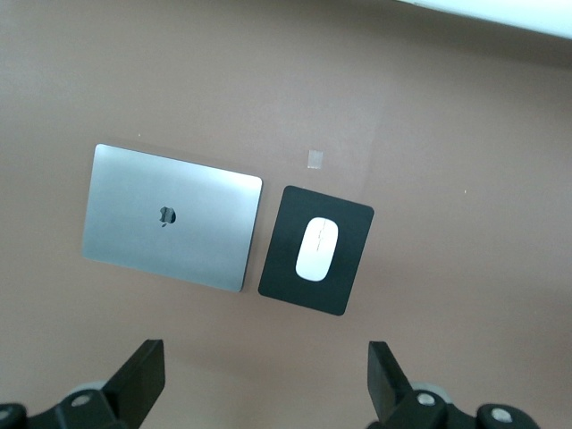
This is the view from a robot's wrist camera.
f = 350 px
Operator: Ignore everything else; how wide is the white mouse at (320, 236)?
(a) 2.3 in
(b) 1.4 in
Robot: a
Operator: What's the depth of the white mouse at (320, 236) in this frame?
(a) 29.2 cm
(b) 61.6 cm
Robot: b
